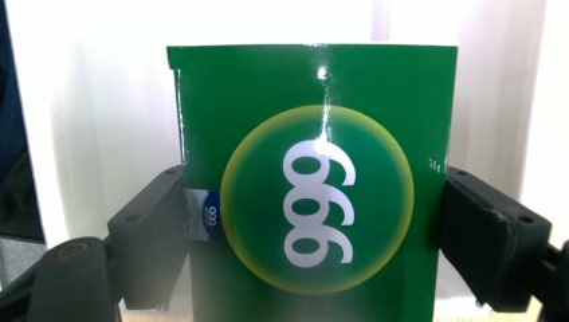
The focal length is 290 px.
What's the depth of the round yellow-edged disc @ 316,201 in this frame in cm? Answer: 8.0
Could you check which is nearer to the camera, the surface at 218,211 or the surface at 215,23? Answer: surface at 218,211
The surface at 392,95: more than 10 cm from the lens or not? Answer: nope
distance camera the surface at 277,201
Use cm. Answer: 8.1
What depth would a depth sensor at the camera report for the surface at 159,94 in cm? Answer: 22.7
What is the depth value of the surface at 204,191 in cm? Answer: 8.2
